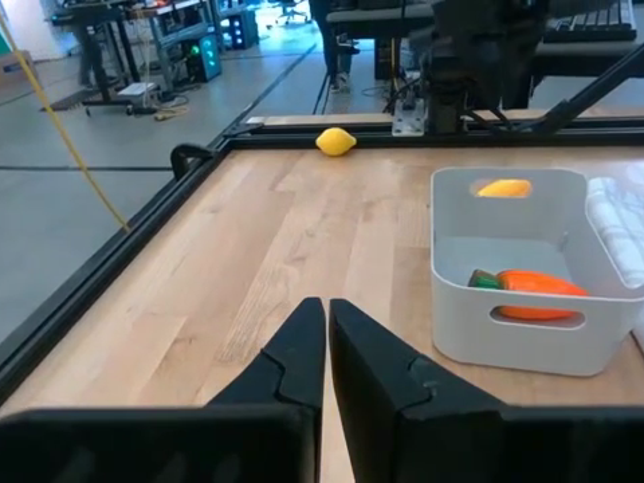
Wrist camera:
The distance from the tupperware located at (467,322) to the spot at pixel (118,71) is 5.75 m.
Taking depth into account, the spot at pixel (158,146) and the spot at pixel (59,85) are 2.95 m apart.
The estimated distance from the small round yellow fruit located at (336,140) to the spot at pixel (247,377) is 0.67 m.
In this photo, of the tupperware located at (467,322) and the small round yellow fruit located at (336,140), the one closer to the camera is the tupperware.
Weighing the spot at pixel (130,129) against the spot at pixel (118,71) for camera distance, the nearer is the spot at pixel (130,129).
